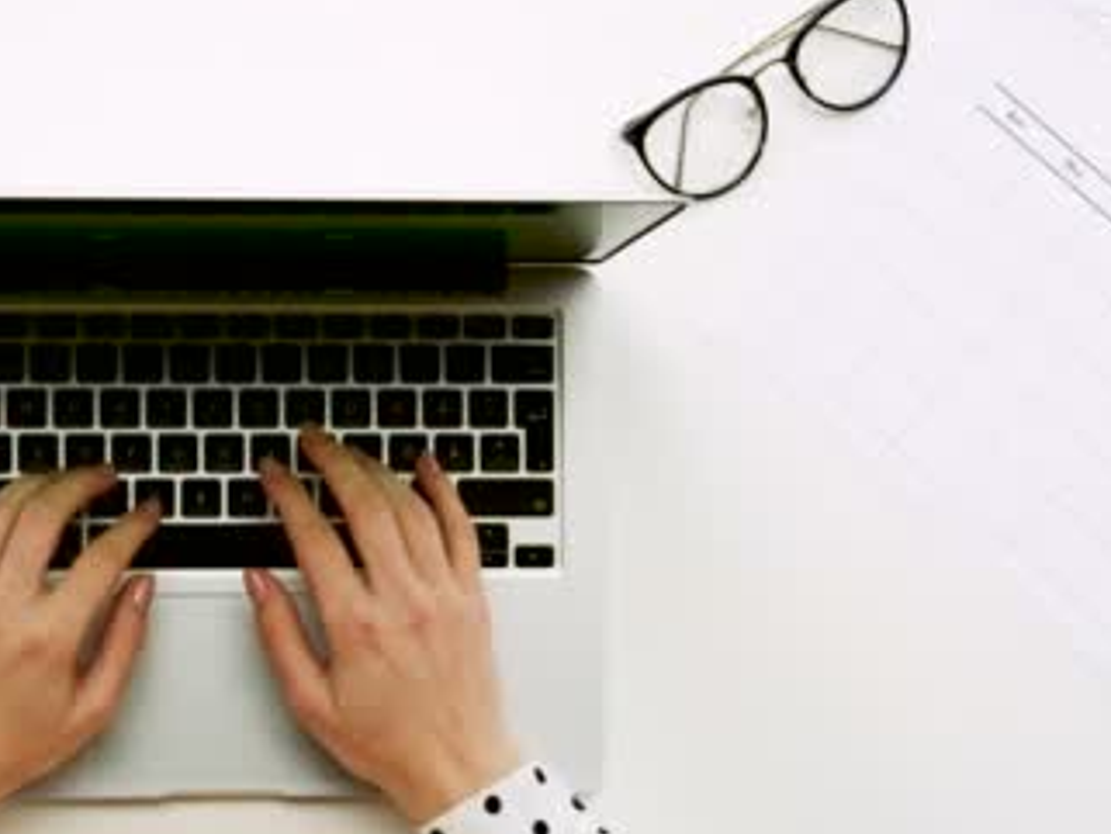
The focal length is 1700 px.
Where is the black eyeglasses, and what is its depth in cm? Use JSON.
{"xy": [735, 102], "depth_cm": 73.9}
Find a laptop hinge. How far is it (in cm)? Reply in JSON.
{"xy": [230, 264], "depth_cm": 68.7}
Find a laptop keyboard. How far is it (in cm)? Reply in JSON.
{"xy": [223, 417], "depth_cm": 69.2}
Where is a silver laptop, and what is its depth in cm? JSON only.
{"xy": [212, 403], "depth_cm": 69.1}
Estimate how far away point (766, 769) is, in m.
0.728
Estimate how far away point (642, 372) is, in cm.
73.0
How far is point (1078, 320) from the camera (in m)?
0.743
